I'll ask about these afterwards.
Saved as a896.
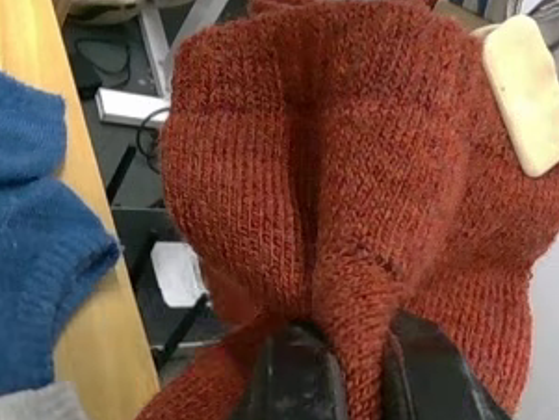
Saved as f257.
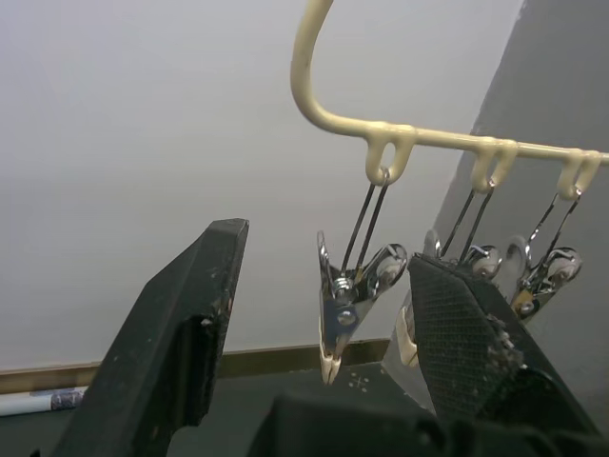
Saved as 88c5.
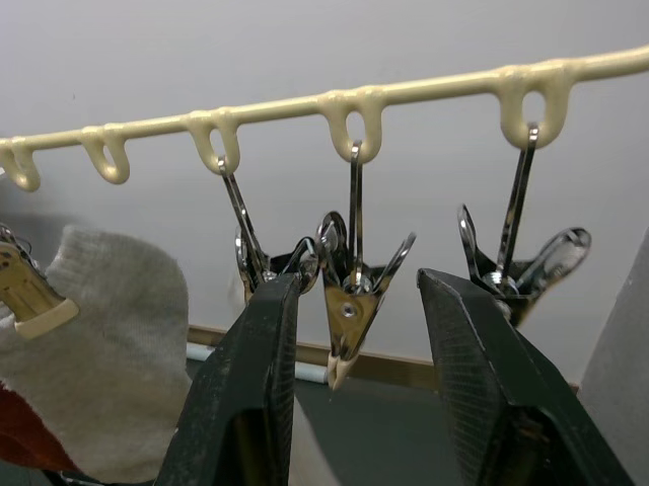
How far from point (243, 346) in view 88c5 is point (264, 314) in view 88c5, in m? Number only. 0.009
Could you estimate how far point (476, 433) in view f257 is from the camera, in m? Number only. 0.051
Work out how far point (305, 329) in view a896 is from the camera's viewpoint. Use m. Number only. 0.086
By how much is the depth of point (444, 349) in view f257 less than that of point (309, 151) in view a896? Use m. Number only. 0.022
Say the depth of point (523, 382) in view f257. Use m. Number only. 0.063
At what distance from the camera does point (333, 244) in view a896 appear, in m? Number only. 0.090
